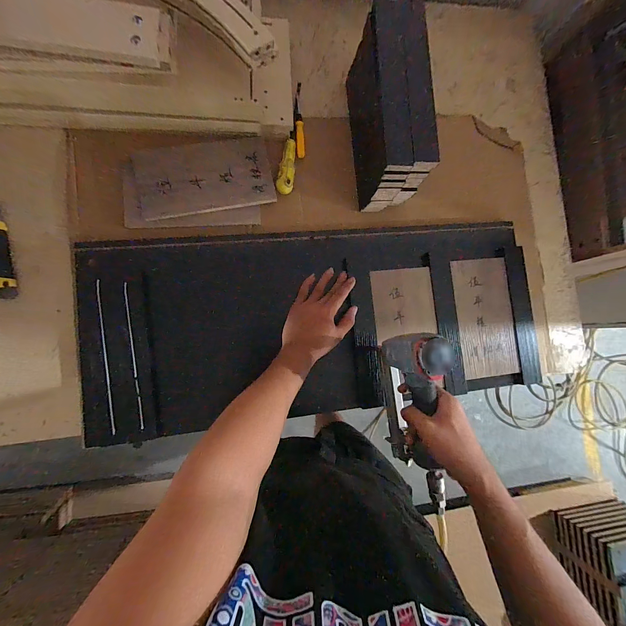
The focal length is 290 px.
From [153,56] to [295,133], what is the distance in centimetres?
26.6

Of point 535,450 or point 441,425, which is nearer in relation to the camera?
point 441,425

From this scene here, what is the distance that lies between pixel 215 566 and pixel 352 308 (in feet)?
1.41

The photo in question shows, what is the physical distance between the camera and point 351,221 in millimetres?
650

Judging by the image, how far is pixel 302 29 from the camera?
0.64 m

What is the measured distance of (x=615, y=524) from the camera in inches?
49.80

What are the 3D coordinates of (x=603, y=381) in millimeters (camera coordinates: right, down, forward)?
(1632, 384, 1629)

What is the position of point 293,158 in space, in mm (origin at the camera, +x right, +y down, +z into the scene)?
(-40, -313, 590)

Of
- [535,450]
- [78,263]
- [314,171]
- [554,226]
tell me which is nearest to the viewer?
[78,263]

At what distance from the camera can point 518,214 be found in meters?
0.68

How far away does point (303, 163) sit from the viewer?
614mm

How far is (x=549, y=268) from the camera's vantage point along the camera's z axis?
68.2cm

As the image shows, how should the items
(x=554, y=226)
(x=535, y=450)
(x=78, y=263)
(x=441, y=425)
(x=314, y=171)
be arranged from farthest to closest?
1. (x=535, y=450)
2. (x=554, y=226)
3. (x=314, y=171)
4. (x=78, y=263)
5. (x=441, y=425)

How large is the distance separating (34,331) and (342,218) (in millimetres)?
641

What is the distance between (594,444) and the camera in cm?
160.5

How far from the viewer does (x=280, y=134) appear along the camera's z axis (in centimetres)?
58.0

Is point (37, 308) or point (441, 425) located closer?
point (441, 425)

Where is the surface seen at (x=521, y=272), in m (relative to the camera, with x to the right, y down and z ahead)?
(0.459, -0.088, 0.639)

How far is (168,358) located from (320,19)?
80.2 cm

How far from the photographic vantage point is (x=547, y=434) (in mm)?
1580

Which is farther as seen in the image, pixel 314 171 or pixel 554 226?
pixel 554 226

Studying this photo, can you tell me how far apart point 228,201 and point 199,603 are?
1.874ft

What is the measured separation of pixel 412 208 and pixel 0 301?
0.83m
